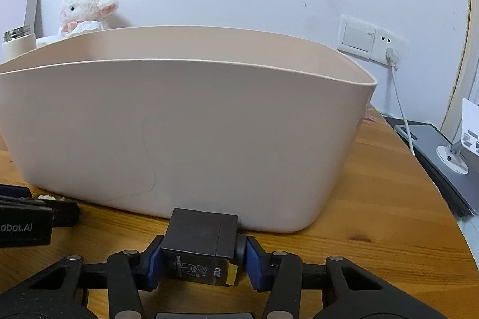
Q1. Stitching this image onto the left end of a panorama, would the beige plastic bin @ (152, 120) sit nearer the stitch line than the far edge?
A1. no

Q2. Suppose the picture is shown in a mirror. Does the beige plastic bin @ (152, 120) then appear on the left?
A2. no

